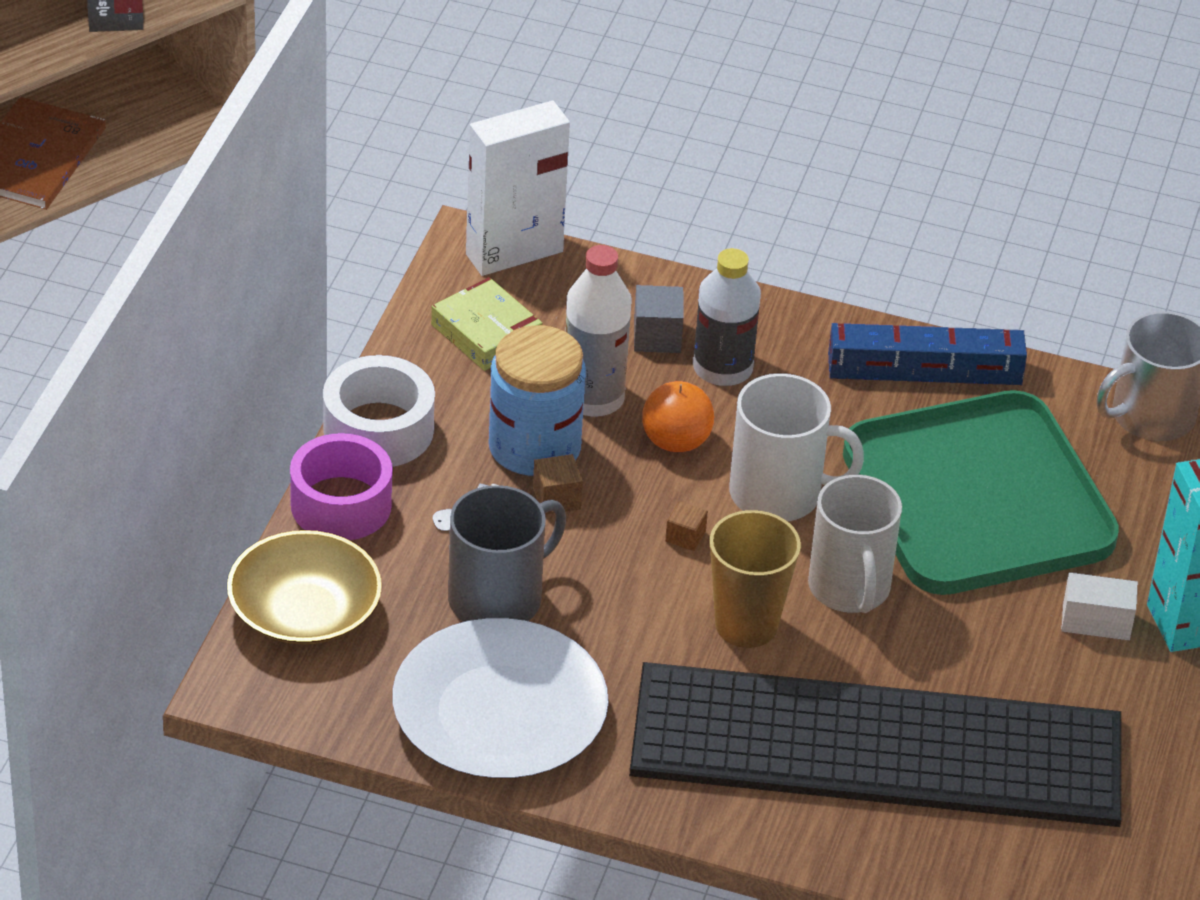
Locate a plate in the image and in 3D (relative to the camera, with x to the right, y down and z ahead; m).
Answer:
(500, 697), at (-0.089, 0.222, 3.478)

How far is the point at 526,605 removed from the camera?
3.54 meters

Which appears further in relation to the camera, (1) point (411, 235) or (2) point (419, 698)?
(1) point (411, 235)

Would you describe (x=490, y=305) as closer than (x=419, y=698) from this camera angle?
No

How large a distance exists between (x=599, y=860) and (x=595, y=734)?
89.8 centimetres

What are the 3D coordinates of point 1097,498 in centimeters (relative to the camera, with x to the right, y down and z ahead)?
(47.3, 4.6, 368.4)

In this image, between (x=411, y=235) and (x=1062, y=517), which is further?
(x=411, y=235)

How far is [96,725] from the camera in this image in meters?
3.71

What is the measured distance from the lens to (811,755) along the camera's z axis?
11.260 ft

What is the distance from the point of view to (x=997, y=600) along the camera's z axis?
11.814 ft

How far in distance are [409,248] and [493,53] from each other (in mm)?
428

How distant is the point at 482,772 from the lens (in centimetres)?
338.9

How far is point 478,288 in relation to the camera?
3842mm

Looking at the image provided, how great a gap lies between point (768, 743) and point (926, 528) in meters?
0.33

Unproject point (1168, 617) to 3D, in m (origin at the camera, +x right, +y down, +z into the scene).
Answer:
(0.522, 0.154, 3.554)

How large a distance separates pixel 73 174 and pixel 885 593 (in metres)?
1.85

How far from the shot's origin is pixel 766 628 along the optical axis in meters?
3.53

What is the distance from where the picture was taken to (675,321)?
12.459 feet
